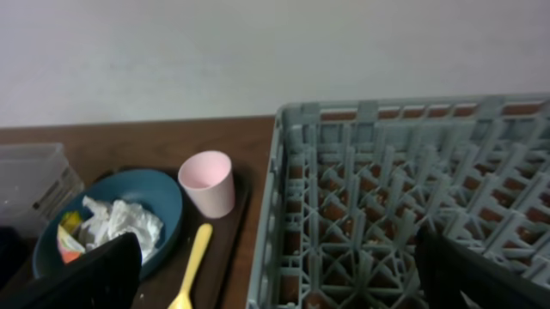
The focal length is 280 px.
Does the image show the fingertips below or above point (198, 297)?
Above.

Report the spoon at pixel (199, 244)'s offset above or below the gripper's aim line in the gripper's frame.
21.2 cm down.

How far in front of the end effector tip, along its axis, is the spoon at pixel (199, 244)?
23.5 cm.

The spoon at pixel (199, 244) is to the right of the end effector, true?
No.

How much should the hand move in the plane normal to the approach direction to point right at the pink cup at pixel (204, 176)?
10.5 cm to the left, then 13.8 cm down.

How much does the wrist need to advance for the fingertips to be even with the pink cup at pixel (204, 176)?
30.1 cm.

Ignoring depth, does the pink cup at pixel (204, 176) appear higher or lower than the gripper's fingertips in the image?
Higher.

